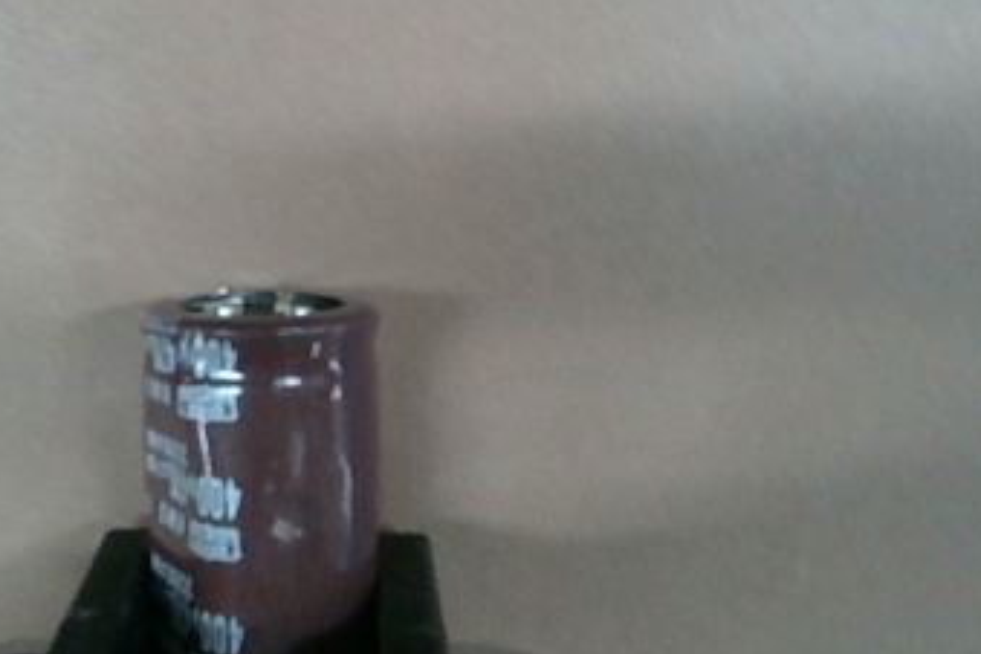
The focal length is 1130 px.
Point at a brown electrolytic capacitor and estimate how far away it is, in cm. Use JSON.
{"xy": [261, 423], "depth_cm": 13.3}
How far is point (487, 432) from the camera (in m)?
0.163
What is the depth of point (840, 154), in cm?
16.0
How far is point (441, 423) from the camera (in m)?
0.163
